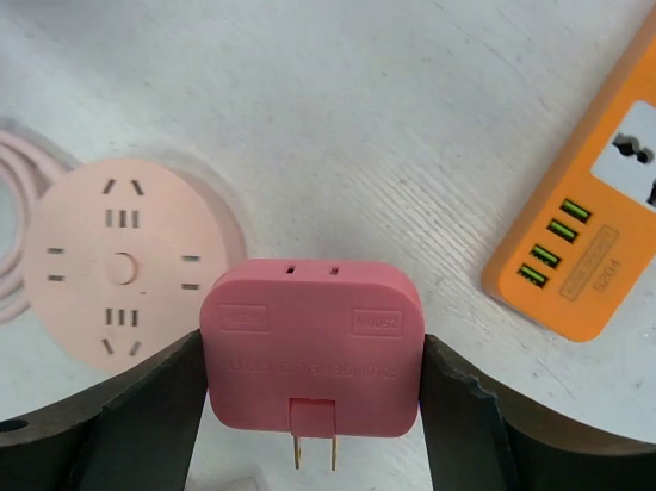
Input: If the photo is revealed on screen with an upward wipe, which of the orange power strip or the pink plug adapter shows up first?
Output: The pink plug adapter
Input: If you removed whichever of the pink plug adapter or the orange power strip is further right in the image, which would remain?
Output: The pink plug adapter
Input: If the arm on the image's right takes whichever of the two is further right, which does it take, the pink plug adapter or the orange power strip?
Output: The orange power strip
